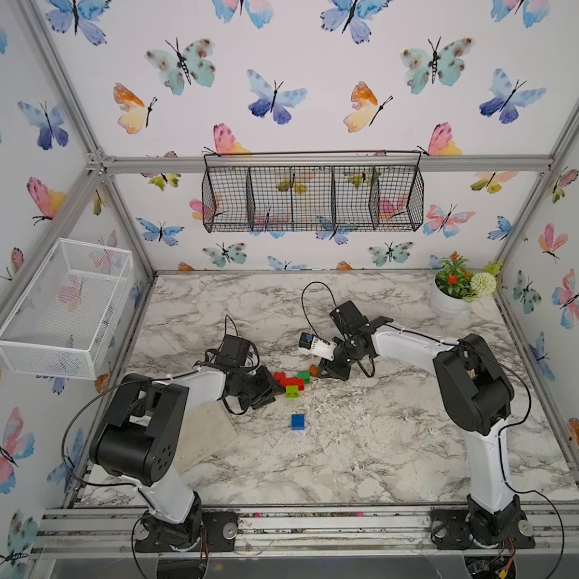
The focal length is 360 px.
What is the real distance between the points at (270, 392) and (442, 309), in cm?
56.7
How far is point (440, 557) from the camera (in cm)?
72.6
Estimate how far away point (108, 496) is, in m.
0.802
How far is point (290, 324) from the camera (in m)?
1.094
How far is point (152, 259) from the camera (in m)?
1.227
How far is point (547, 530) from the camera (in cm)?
76.7
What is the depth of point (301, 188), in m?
0.991
